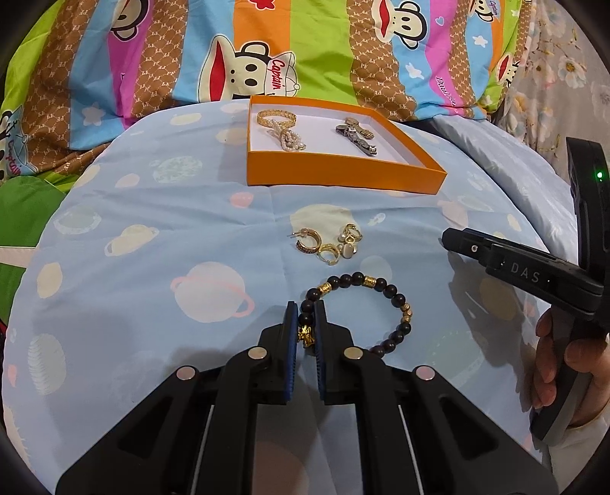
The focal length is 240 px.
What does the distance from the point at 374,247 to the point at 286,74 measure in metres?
0.461

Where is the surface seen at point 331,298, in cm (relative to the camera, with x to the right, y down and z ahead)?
(1.6, 3.1, 13.7)

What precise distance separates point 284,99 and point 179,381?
1.212ft

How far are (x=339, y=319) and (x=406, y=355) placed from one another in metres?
0.047

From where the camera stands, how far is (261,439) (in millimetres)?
82

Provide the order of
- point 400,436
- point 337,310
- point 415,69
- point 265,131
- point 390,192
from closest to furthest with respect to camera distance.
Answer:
point 400,436 < point 337,310 < point 390,192 < point 265,131 < point 415,69

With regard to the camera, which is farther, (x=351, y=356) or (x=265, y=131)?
(x=265, y=131)

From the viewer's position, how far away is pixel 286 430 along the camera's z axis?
8.7 cm

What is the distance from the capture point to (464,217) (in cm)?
22.0

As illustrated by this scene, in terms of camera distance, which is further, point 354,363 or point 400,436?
point 354,363

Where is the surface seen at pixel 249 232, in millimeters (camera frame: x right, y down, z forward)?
(-39, -11, 161)

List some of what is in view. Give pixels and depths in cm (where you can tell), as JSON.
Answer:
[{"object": "orange box", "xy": [343, 171], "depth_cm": 19.6}, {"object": "blue bedsheet", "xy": [153, 213], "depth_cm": 15.8}, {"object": "beaded bracelet", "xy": [358, 308]}]

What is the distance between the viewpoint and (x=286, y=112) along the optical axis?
1.025 feet

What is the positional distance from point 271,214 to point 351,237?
0.062 meters

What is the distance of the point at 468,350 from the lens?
12.1cm

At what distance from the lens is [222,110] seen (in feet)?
1.029

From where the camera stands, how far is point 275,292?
135mm

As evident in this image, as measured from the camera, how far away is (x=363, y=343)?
0.121 meters
